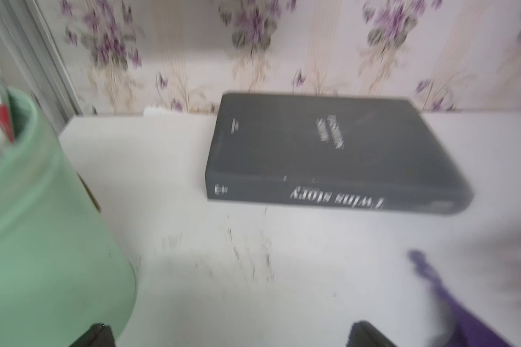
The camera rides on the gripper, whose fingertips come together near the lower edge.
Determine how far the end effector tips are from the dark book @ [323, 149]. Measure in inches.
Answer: 9.5 in
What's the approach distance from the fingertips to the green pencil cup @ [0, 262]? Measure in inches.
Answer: 0.9 in
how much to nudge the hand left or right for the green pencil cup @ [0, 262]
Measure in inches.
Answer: left 4.1 in
